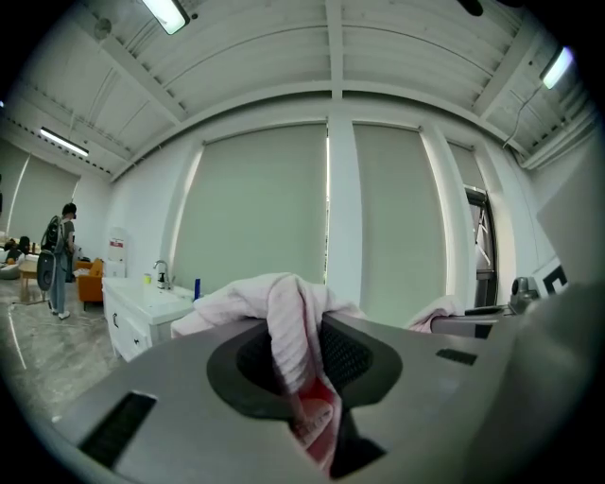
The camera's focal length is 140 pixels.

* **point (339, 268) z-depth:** 84.8 cm
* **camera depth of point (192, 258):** 118.6 cm
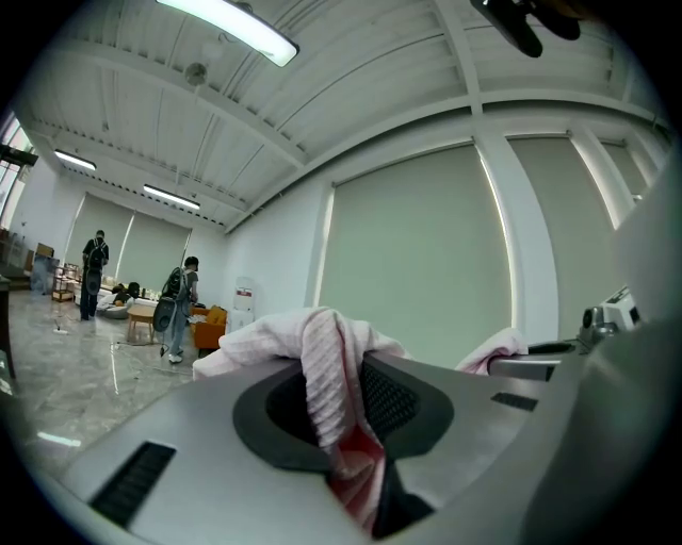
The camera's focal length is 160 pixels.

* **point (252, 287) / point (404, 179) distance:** 222.9 cm
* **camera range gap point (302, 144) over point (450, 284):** 69.3 cm
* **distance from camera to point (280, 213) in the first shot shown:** 111.4 cm
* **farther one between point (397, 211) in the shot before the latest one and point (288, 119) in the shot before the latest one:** point (288, 119) in the shot before the latest one
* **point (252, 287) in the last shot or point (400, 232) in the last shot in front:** point (400, 232) in the last shot
